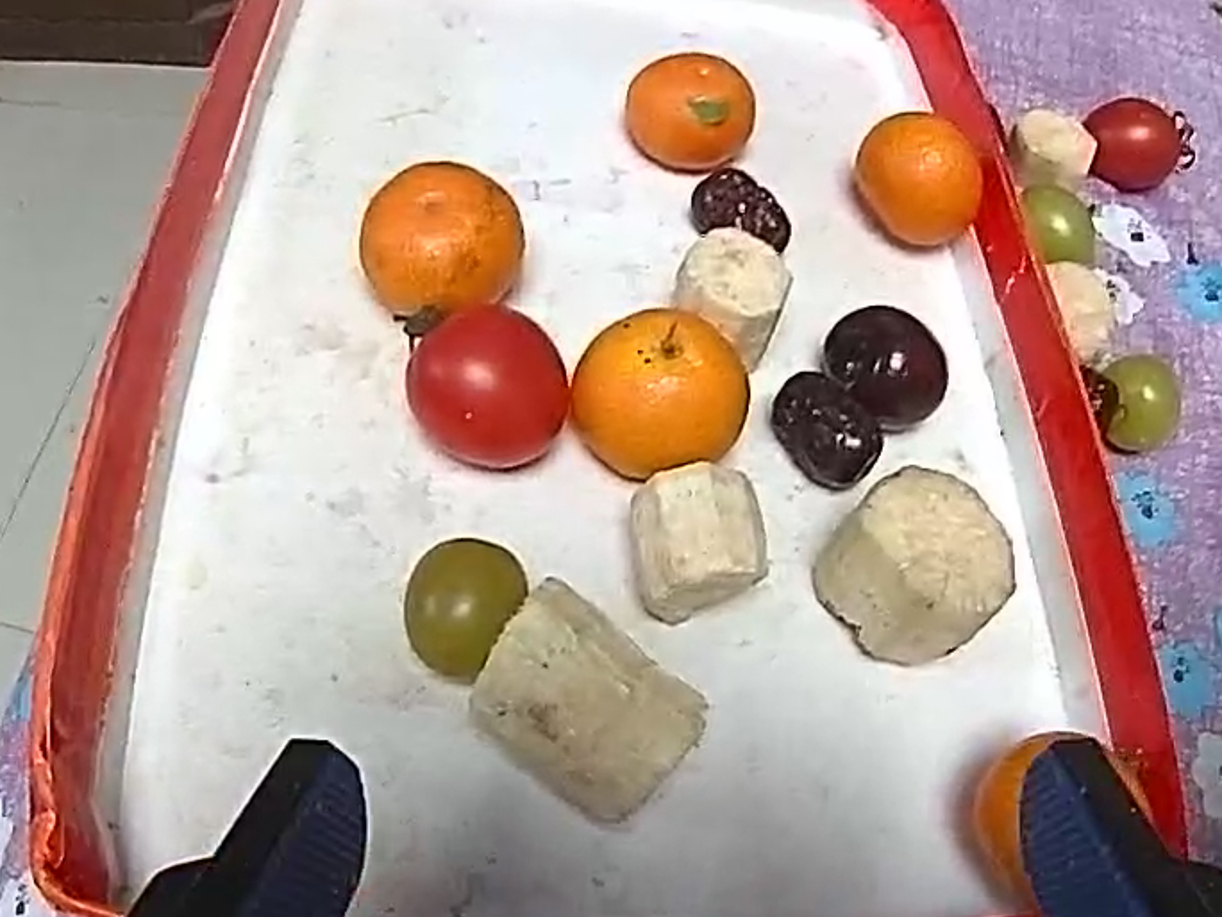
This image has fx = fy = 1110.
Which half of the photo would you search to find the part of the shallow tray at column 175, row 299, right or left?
left

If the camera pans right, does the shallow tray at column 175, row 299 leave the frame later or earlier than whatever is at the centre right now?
earlier

